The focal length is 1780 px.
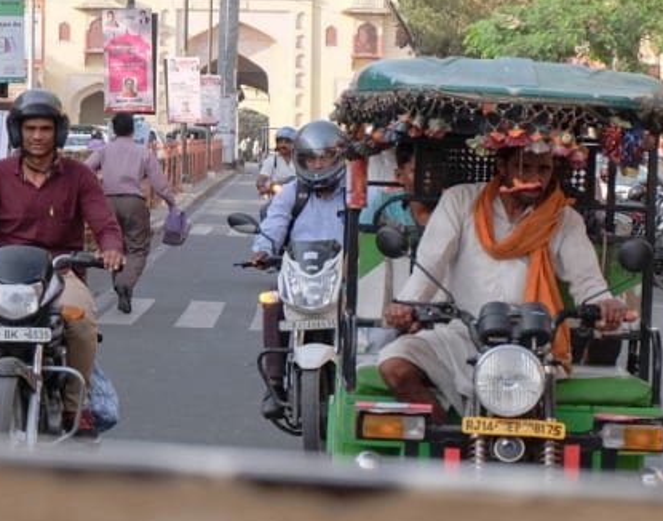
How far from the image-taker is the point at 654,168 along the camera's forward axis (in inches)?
272

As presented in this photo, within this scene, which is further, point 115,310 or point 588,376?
point 115,310

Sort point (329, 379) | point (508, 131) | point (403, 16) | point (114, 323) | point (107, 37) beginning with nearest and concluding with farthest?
point (508, 131) → point (329, 379) → point (114, 323) → point (107, 37) → point (403, 16)

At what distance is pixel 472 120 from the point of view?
6.50m

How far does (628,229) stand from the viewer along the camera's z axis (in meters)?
9.35

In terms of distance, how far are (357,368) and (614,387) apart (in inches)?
38.2

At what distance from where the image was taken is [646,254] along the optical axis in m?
6.21

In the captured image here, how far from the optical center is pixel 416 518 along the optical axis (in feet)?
3.47

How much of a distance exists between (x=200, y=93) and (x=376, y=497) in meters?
47.1

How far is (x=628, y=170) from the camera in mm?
7128

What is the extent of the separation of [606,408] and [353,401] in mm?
856

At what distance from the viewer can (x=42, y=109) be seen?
7.26 m

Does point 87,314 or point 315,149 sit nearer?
point 87,314

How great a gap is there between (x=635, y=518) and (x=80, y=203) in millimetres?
6557

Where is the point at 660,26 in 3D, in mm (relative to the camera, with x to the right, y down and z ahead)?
(6892, -4901, 37107)

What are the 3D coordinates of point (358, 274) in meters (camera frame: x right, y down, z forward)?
(0.11, 0.05, 6.97)

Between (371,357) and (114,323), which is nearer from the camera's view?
(371,357)

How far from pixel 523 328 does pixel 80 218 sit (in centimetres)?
263

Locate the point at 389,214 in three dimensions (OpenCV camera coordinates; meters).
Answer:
(0.23, -0.18, 7.22)

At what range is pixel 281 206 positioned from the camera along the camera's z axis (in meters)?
9.04

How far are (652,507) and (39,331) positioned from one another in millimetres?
5730

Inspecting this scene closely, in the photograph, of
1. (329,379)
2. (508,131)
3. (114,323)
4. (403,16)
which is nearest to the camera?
(508,131)

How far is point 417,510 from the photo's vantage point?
1.05 m
